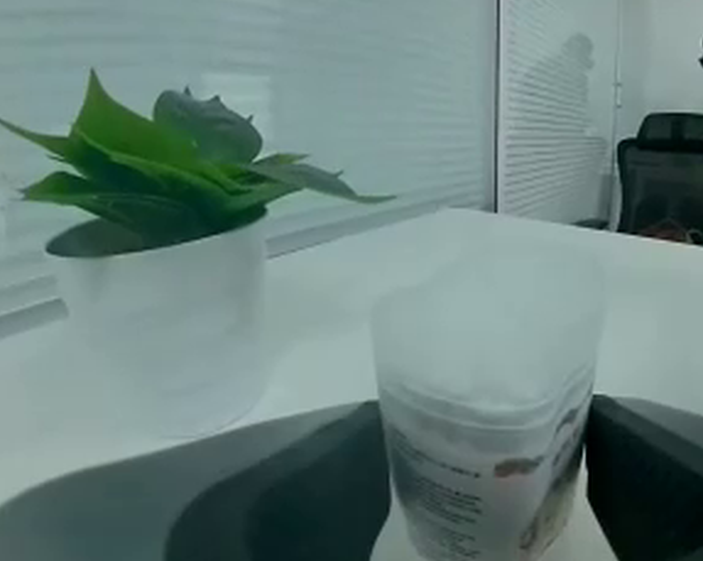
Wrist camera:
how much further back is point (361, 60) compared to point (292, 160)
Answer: Looks like 0.263 metres.
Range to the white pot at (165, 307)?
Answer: 0.165 metres or so.
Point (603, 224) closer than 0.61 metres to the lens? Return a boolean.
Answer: false
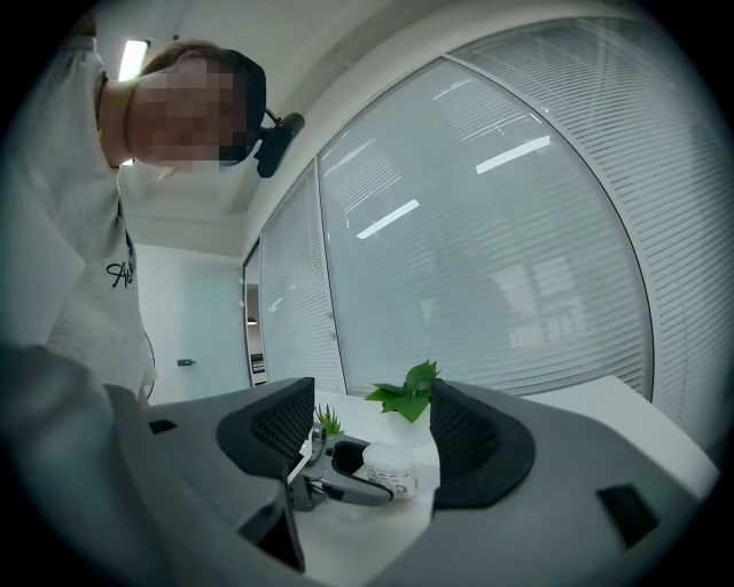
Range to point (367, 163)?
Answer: 0.719 metres or so.
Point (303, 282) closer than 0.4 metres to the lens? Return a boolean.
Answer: false
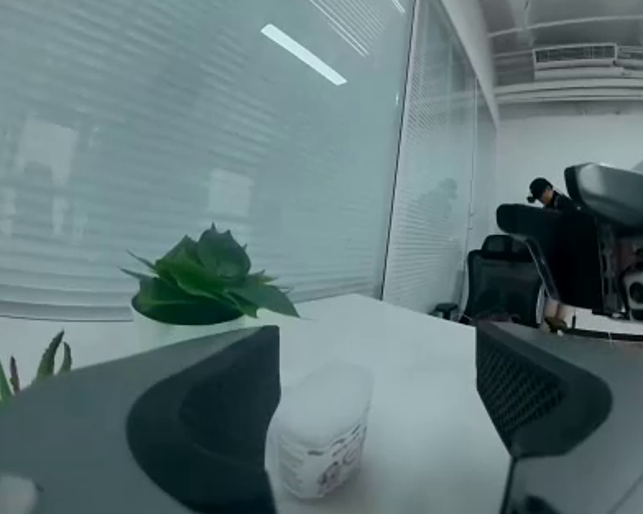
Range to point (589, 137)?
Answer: 1.476 metres or so.
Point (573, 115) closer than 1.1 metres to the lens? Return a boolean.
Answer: false
